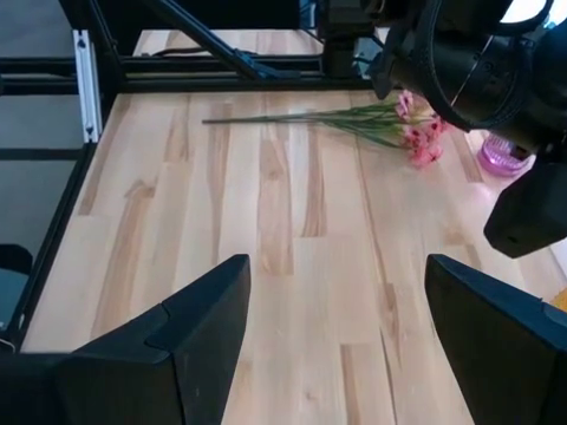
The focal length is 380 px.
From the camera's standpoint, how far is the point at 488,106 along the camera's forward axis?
8.79 inches

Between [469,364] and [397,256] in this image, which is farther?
[397,256]

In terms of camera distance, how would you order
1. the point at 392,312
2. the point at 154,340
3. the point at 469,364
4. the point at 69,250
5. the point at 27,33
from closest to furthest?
the point at 154,340 → the point at 469,364 → the point at 392,312 → the point at 69,250 → the point at 27,33

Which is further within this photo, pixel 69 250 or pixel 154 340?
pixel 69 250

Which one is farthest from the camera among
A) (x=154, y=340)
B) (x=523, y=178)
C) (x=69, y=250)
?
(x=69, y=250)

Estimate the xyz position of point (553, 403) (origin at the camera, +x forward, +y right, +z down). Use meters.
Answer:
(0.059, 0.044, 0.031)

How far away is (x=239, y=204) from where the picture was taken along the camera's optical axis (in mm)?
496

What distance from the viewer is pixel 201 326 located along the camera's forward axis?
0.223 ft

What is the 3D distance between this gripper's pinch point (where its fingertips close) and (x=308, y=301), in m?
0.318

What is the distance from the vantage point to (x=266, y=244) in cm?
46.0

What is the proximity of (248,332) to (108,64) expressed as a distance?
454mm

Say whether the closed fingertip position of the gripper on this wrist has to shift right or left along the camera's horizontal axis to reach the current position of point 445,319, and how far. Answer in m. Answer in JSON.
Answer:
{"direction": "right", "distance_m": 0.022}

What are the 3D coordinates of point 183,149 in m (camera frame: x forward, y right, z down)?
(0.556, -0.141, -0.090)

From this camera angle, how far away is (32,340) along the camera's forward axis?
1.322 feet

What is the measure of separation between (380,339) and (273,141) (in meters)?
0.313

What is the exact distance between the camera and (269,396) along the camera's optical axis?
0.364 meters

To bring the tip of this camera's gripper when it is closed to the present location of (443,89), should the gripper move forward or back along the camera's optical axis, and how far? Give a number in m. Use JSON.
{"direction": "forward", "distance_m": 0.122}

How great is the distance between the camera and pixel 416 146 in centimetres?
52.3

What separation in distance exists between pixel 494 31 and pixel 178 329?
23.1cm

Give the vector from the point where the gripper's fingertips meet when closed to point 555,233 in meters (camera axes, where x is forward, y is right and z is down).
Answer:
(0.082, 0.125, -0.006)

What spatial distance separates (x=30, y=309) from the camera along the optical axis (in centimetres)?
42.1

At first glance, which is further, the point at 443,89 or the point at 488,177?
the point at 488,177

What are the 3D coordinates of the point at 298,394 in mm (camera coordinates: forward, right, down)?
(363, 15, 173)

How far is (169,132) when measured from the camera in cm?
57.7

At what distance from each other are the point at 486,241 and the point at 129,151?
1.611 feet

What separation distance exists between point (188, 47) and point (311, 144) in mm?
313

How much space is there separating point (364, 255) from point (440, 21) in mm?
287
